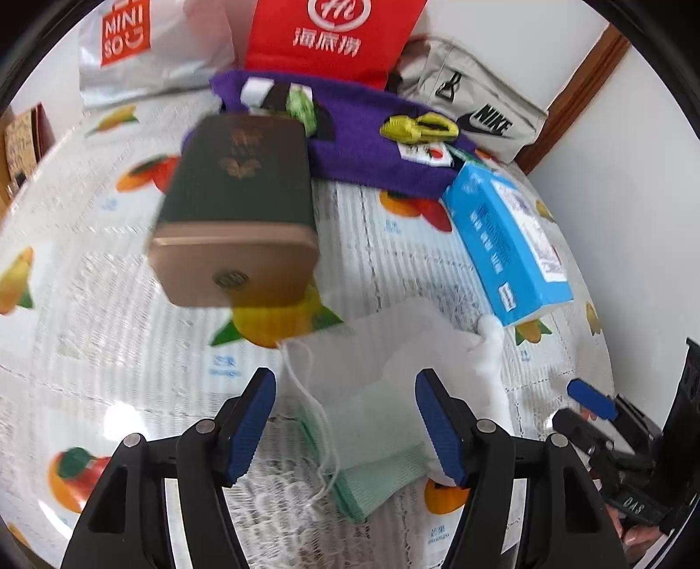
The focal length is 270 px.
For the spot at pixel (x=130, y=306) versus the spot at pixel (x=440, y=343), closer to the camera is the spot at pixel (x=130, y=306).
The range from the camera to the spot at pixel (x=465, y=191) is 23.1cm.
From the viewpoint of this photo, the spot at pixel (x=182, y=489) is 4.5cm away.
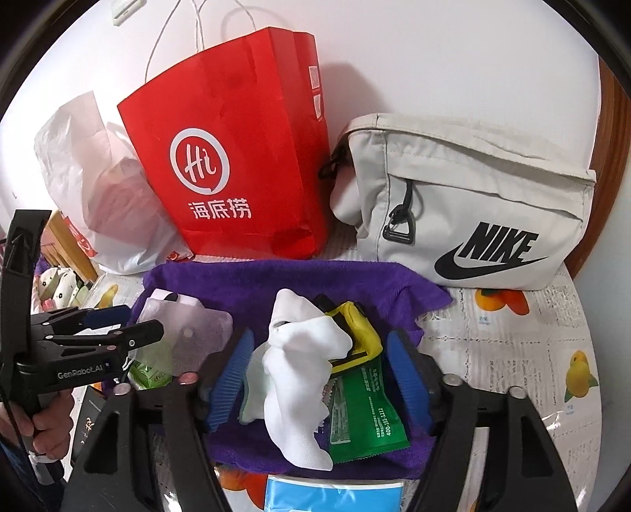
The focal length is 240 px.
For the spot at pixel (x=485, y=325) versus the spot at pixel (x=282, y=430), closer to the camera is the spot at pixel (x=282, y=430).
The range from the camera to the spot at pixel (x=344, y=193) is 26.4cm.
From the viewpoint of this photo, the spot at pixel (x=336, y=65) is 22.5cm away.
